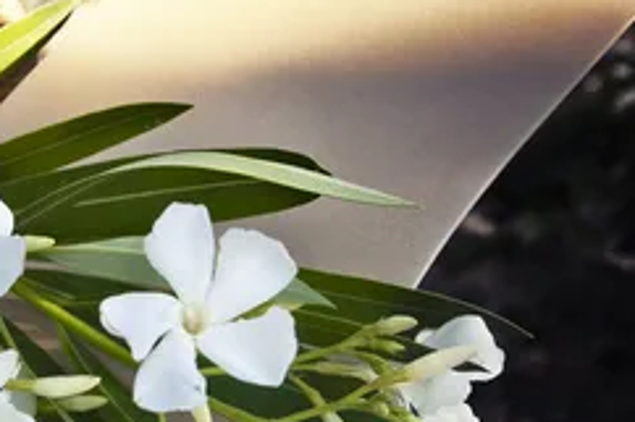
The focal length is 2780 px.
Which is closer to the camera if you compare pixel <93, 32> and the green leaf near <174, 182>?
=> the green leaf near <174, 182>
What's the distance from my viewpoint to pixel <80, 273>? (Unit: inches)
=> 36.7 in
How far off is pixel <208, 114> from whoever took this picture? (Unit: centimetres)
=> 102.7 cm
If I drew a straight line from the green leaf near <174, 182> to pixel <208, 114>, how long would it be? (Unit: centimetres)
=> 11.1 cm
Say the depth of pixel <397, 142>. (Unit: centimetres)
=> 97.8 cm
